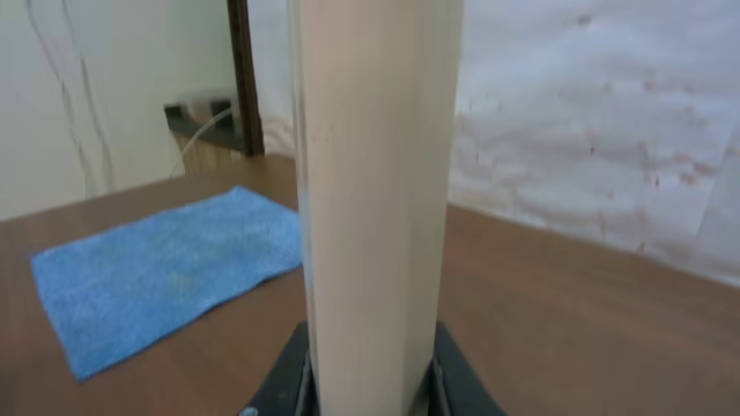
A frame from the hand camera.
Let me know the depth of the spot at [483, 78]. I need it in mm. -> I'd say 492 millimeters.
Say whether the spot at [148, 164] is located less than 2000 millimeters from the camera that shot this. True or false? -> True
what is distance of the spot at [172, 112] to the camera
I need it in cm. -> 146.3 centimeters or so.
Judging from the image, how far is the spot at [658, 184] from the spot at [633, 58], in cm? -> Roughly 13.1 centimeters in a straight line.
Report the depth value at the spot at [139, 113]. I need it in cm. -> It's 138.8 centimeters away.
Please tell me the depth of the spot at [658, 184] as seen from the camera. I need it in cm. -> That's 38.9 centimeters.
